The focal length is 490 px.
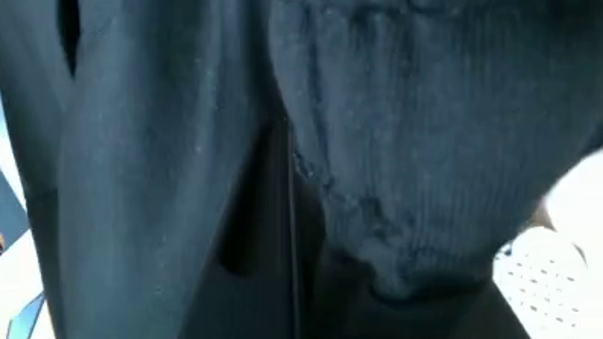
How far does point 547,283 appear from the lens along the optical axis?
119.6 cm

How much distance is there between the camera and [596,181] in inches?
35.02

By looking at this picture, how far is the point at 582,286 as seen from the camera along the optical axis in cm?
109.6

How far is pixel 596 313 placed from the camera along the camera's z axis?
1099mm

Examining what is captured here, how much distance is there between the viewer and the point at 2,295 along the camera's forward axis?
2.448 ft
